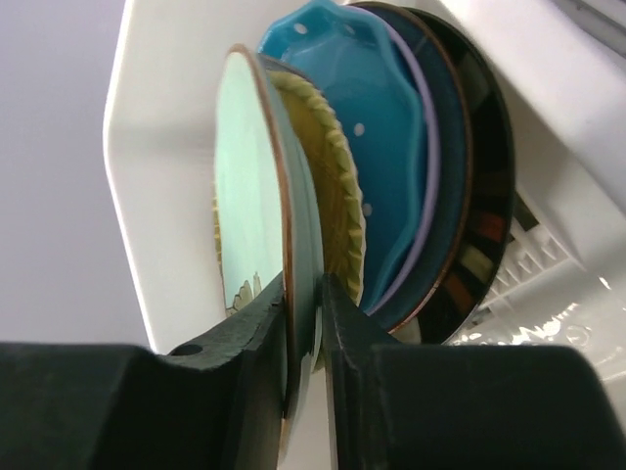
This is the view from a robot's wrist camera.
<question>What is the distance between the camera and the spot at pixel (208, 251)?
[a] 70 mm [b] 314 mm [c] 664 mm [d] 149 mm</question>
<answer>[b] 314 mm</answer>
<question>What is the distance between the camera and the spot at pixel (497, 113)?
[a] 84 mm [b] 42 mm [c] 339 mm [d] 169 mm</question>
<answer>[d] 169 mm</answer>
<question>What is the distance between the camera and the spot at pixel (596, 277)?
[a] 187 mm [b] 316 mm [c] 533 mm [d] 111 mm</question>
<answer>[a] 187 mm</answer>
